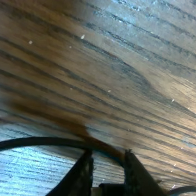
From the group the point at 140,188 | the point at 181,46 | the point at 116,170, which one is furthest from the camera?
the point at 116,170

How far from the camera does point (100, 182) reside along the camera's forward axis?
0.347 ft

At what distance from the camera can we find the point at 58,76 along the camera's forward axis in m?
0.07

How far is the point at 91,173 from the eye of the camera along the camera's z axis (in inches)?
3.89

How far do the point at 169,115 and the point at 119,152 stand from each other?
0.03m

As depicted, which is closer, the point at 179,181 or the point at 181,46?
the point at 181,46

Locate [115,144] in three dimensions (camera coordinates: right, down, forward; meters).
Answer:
(0.010, 0.025, 0.096)

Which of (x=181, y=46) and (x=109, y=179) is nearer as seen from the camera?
(x=181, y=46)

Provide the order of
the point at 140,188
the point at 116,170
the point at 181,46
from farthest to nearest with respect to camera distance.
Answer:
the point at 116,170 > the point at 181,46 > the point at 140,188

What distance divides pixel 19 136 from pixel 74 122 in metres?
0.03

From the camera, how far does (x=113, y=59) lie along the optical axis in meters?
0.08

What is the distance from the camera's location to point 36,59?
0.07 metres

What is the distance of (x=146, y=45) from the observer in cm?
7.6

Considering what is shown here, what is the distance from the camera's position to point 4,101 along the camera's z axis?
0.08 m

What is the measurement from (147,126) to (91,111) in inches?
1.28

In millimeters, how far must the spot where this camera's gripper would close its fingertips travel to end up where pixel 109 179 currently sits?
19

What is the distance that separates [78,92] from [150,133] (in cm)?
4.7

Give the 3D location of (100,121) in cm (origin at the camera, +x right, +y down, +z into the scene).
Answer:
(0.1, 1.1, 8.8)

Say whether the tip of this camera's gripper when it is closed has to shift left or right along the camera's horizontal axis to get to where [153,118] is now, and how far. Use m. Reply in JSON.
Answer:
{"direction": "right", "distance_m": 0.024}

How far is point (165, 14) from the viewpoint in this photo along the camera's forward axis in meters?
0.07

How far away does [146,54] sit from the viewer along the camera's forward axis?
77 millimetres

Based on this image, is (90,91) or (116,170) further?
(116,170)

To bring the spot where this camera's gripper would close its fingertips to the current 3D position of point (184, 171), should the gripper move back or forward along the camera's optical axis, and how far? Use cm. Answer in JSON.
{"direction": "forward", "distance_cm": 2.1}

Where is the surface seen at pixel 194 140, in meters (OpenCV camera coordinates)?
(0.060, 0.026, 0.105)

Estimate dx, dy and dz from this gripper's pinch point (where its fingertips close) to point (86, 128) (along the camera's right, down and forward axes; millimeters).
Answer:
(-11, -19, -7)

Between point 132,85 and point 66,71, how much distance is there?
3.0 cm

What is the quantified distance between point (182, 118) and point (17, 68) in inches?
3.38
